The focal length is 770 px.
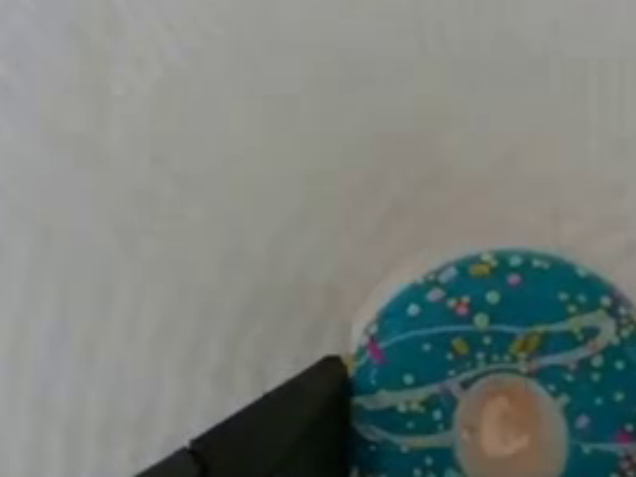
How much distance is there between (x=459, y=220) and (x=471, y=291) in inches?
1.18

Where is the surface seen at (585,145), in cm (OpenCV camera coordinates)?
(4.2, -1.5, 11.7)

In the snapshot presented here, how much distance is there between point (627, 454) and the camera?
0.281ft

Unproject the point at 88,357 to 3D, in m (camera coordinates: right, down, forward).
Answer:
(-0.034, 0.018, 0.120)

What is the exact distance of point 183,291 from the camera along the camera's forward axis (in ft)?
0.39

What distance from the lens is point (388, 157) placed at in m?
0.12

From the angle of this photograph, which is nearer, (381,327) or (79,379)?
(381,327)

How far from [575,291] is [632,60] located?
48mm

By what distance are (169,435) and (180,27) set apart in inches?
2.43

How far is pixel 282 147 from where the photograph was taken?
4.66 inches

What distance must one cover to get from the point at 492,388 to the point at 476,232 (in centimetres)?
3.5

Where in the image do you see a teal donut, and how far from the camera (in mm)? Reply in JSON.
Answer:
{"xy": [511, 428], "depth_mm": 88}

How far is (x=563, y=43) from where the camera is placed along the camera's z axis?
11.6 centimetres

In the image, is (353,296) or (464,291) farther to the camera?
(353,296)

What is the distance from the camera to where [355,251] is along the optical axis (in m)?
0.12

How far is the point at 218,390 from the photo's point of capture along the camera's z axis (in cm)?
12.0

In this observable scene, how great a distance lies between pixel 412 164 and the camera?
118mm

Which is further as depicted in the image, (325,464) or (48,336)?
(48,336)
